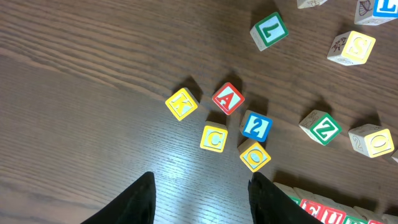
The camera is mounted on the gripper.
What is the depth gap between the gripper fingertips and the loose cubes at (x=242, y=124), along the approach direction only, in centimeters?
roughly 15.6 cm
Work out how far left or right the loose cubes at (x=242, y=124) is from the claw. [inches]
right: 2.2 in
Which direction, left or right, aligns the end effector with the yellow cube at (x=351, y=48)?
right
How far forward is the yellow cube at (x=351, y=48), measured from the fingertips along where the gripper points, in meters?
roughly 0.168 m
